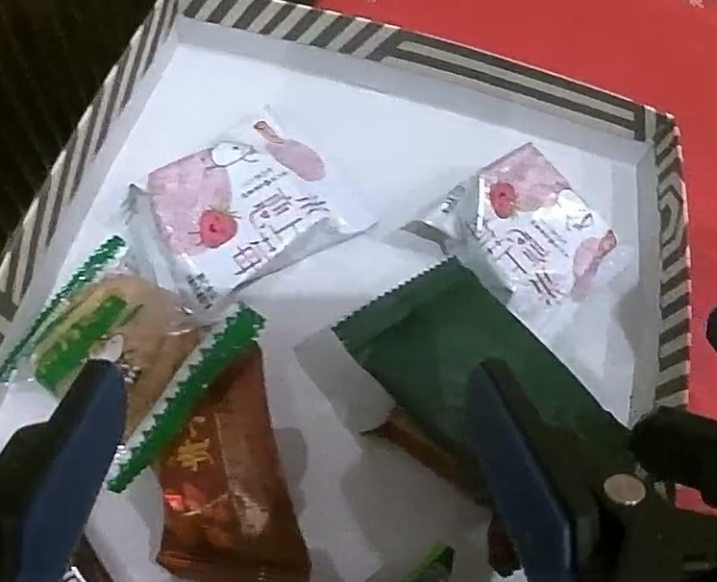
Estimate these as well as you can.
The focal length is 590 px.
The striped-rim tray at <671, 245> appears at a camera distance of 20.5 cm.
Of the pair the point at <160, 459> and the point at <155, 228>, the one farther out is the point at <155, 228>.
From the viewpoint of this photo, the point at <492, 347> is 17.9 cm away.
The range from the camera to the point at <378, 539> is 17.9 cm.
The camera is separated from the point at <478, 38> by 26.9 cm.
